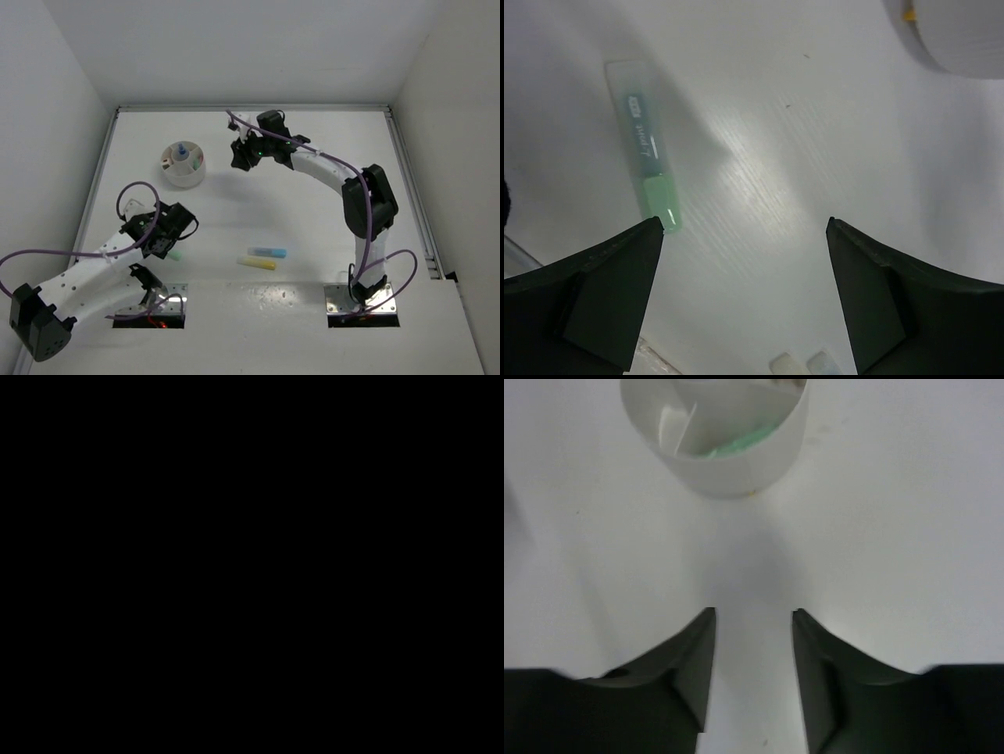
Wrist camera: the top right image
Operator: Estimate depth: the green marker at pixel (646, 159). Round it. Tell me briefly.
Robot: The depth is 21 cm.
Operator: L/R offset to the green marker at pixel (646, 159) from the tips? Round it. Tell me briefly.
Robot: Something like 7 cm left.
